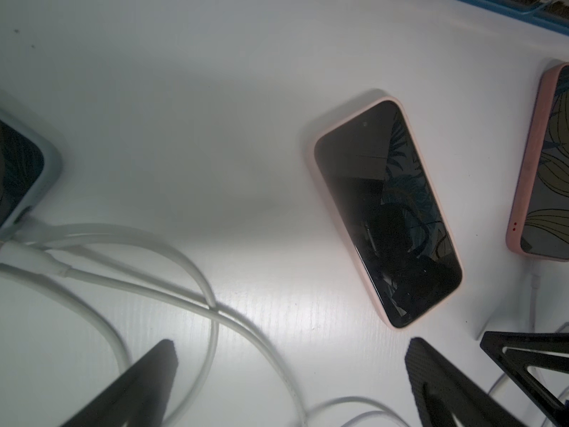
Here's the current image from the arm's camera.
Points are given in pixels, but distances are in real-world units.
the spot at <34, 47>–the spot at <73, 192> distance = 7.3 cm.
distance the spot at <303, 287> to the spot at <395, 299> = 6.9 cm.
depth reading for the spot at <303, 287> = 17.0 cm.
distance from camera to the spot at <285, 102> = 15.6 cm.
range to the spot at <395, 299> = 17.4 cm.
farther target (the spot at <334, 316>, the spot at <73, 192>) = The spot at <334, 316>.
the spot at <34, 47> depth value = 12.9 cm.
